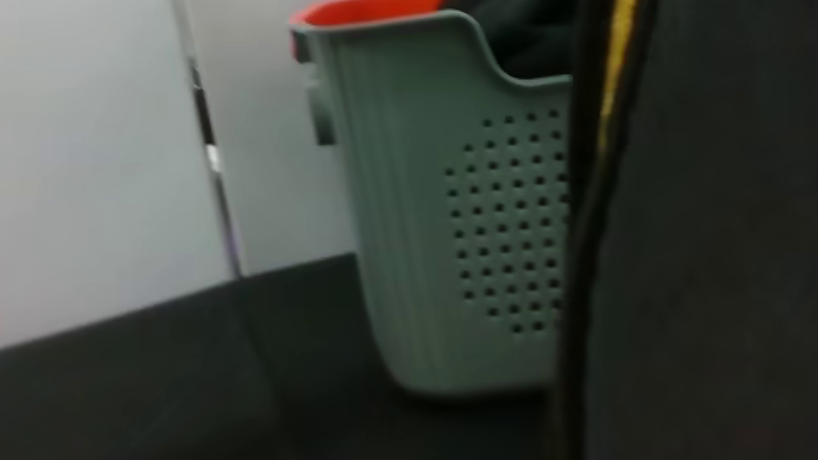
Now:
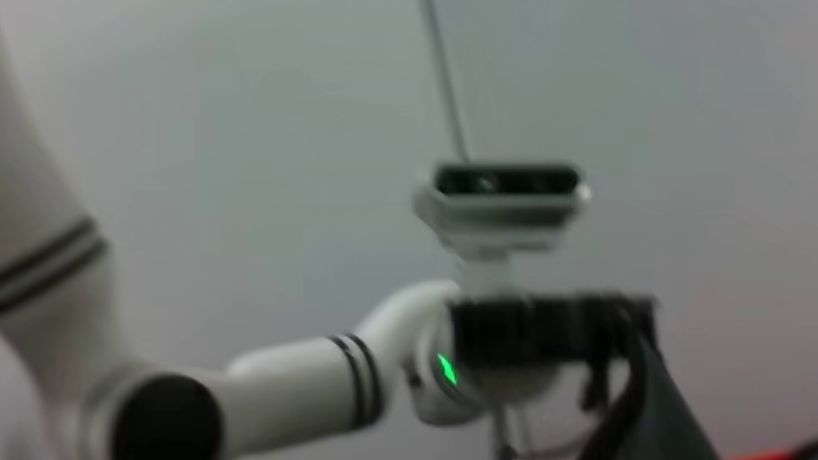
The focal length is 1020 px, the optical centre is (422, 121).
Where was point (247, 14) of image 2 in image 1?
out of view
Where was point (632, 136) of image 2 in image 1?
out of view
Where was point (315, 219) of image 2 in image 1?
out of view
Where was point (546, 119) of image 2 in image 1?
out of view
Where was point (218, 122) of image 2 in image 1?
out of view
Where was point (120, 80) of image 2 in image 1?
out of view
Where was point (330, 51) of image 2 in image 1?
out of view
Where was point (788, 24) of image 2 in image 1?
out of view
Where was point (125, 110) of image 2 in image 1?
out of view
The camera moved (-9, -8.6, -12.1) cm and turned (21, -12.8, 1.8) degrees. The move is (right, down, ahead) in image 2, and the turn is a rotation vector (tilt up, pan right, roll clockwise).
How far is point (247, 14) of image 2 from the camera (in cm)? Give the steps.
Match in image 1: out of view, so can't triangulate
Estimated depth ≈ 92.9 cm
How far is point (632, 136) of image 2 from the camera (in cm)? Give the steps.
Match in image 1: out of view, so can't triangulate
Estimated depth ≈ 92.1 cm
